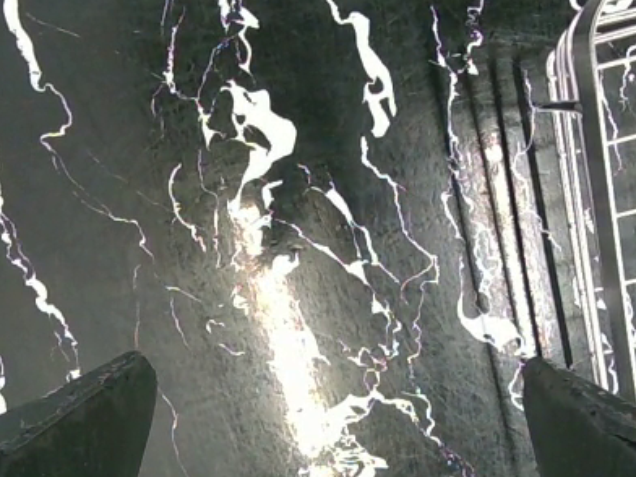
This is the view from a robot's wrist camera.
[request] Quick sanity check: point (x=28, y=284) more than 18 cm out from the camera?
[reply] yes
[request] what is distance of point (x=275, y=184) to the camera
[reply] 28.7 cm
[request] How far is point (x=28, y=284) away from point (x=369, y=403)?
[reply] 17.0 cm
[request] Can you tell how far point (x=369, y=403) is from the camera?
[reply] 30.2 cm
[request] i need the depth for point (x=377, y=240)
[reply] 28.9 cm
[request] Where along the depth axis is point (x=310, y=75), counting from the camera?
[reply] 27.9 cm
[request] what depth is point (x=177, y=435) at
[reply] 30.9 cm
[request] Less than 23 cm between the lens and point (x=459, y=354)?
[reply] no
